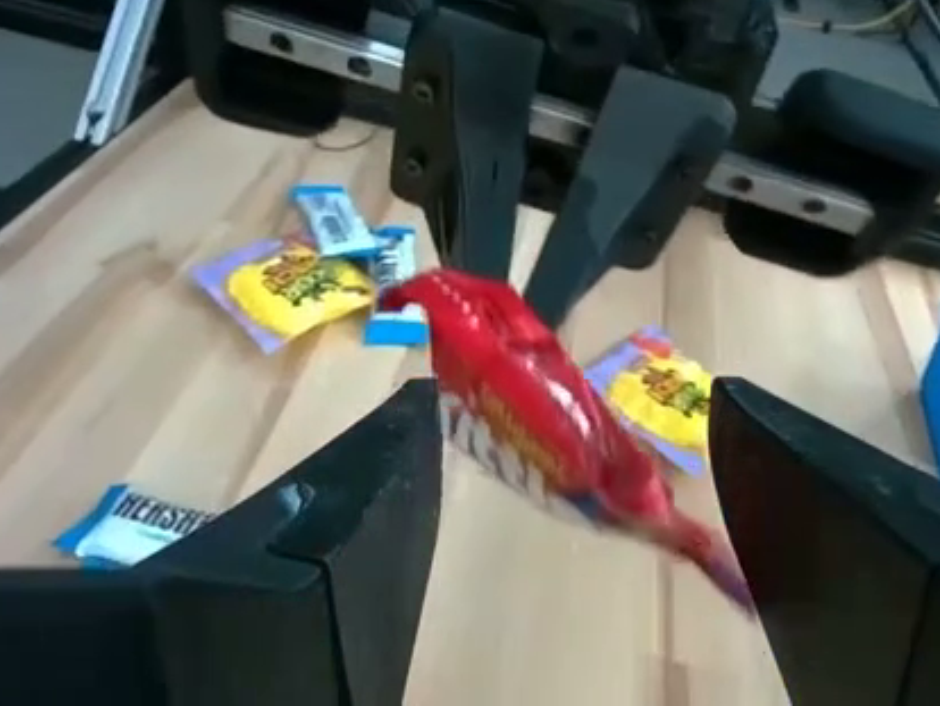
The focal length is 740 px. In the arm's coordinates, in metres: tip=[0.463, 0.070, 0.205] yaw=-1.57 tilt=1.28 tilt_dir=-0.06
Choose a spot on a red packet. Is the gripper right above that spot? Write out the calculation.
Red packet: pixel (525, 418)
Going straight down, the gripper lands at: (595, 419)
Error right in the picture: about -0.011 m
Error up in the picture: about -0.004 m
Picture right, in the arm's axes = (cos(yaw), sin(yaw)) = (cos(-1.57), sin(-1.57)) = (0.001, -1.000)
Picture up, in the arm's axes = (-sin(yaw), cos(yaw)) = (1.000, 0.001)
Move = error right * picture right + error up * picture up = -0.011 * (0.001, -1.000) + (-0.004) * (1.000, 0.001) = (-0.004, 0.011) m
New position = tip + move = (0.463, 0.070) + (-0.004, 0.011) = (0.459, 0.081) m
Distance to move = sqrt((-0.004)^2 + 0.011^2) = 0.012 m
Lined up (within 0.02 m)? 0.012 < 0.02, so yes
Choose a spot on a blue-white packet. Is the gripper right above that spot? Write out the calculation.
Blue-white packet: pixel (132, 525)
Going straight down, the gripper lands at: (595, 419)
Error right in the picture: about -0.127 m
Error up in the picture: about 0.094 m (measured in the arm's xy plane; from this camera angle, the point appears below the landing spot)
Picture right, in the arm's axes = (cos(yaw), sin(yaw)) = (cos(-1.57), sin(-1.57)) = (0.001, -1.000)
Picture up, in the arm's axes = (-sin(yaw), cos(yaw)) = (1.000, 0.001)
Move = error right * picture right + error up * picture up = -0.127 * (0.001, -1.000) + 0.094 * (1.000, 0.001) = (0.094, 0.127) m
New position = tip + move = (0.463, 0.070) + (0.094, 0.127) = (0.557, 0.197) m
Distance to move = sqrt(0.094^2 + 0.127^2) = 0.158 m
Lined up (within 0.02 m)? 0.158 >= 0.02, so no
